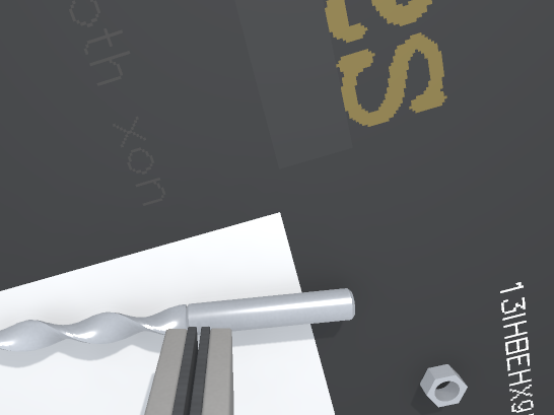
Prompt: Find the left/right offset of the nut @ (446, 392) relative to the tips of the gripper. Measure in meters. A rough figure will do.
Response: 0.07 meters to the right.

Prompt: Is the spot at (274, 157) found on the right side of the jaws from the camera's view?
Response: Yes.

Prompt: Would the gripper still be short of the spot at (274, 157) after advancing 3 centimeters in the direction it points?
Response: No.

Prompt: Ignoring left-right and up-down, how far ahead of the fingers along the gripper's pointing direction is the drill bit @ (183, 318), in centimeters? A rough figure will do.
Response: 1 centimeter.

